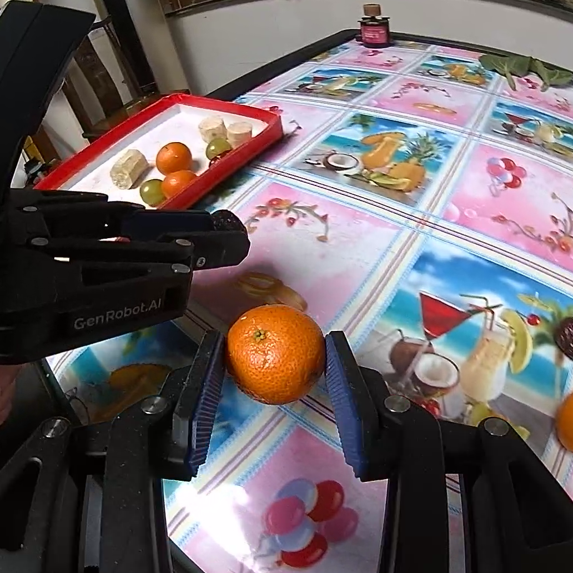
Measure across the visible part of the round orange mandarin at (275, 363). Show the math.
Physical size ≈ 3.6 cm
Opposite edges: (275, 303), (275, 405)
Size in the image = 405 - 303 = 102 px
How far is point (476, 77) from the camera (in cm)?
40.7
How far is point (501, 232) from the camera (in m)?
0.21
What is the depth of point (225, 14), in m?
1.53
